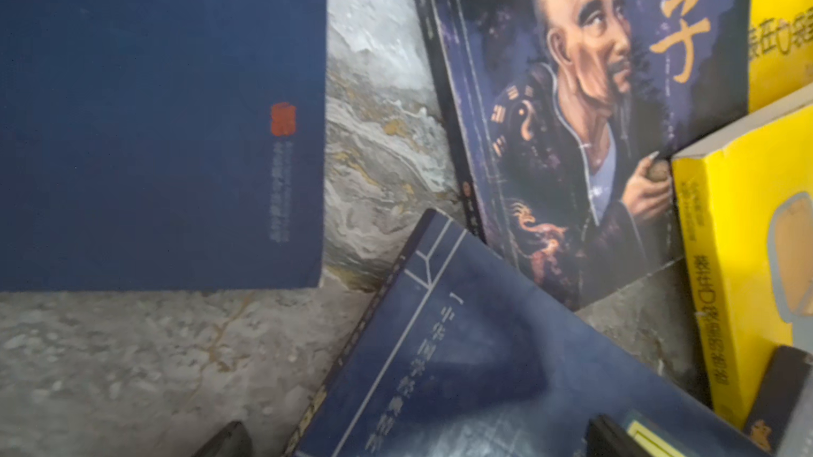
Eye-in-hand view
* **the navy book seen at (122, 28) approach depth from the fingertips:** 28 millimeters.
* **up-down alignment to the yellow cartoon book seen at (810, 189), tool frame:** 33 millimeters up.
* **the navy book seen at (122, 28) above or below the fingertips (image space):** Above.
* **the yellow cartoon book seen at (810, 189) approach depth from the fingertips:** 81 millimeters.
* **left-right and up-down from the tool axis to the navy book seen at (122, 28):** 66 millimeters left, then 89 millimeters up.
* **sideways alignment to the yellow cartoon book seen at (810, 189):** 167 millimeters right.
